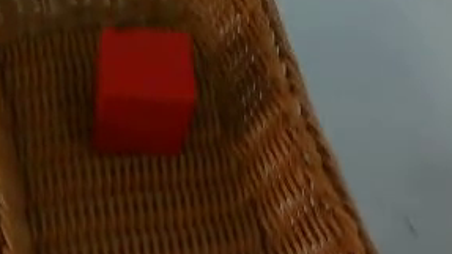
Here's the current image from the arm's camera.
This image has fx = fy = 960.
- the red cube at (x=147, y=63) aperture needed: 5.1 centimetres.
